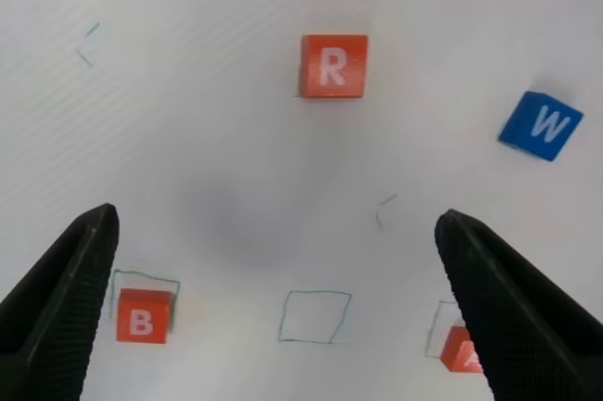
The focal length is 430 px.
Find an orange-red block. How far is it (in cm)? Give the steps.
Position in the image: (332, 52)
Edge pixels: (302, 66), (365, 66)
Apparent size = 365 - 302 = 63 px
Physical size ≈ 3.1 cm
Distance from the camera = focal length · physical size / apparent size = 430 · 3.1 / 63 = 21.2 cm
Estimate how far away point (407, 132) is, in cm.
24.0
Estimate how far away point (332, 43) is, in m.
0.203
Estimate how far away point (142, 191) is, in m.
0.237
